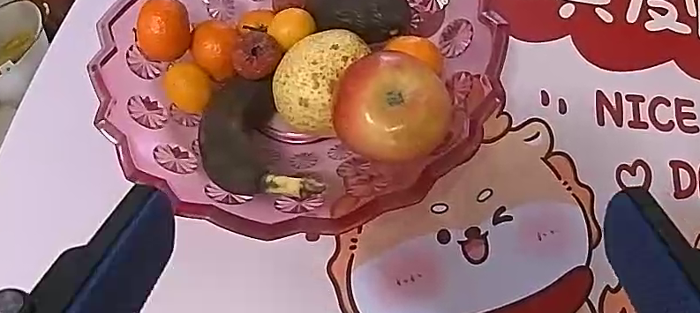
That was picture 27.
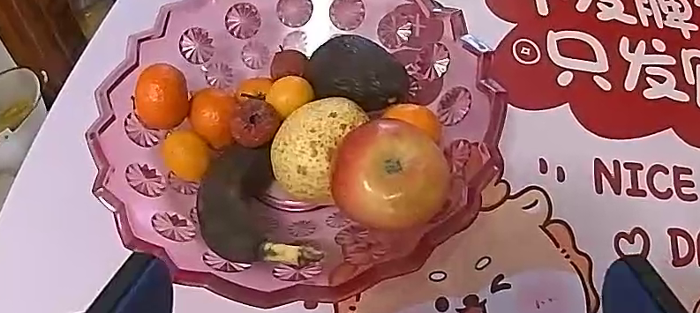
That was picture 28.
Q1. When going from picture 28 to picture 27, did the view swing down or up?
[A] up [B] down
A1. [B]

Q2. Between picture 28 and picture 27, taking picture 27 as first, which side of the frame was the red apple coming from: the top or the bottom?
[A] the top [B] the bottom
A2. [A]

